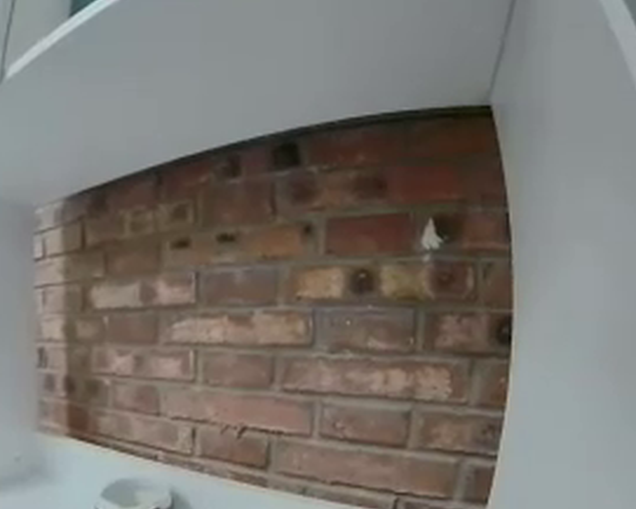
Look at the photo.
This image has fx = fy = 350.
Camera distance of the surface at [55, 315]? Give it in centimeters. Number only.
57.6
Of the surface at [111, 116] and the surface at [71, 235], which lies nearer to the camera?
surface at [111, 116]
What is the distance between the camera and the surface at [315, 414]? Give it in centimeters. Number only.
46.0
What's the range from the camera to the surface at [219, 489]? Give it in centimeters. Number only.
37.0
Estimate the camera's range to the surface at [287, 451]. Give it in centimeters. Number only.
45.6
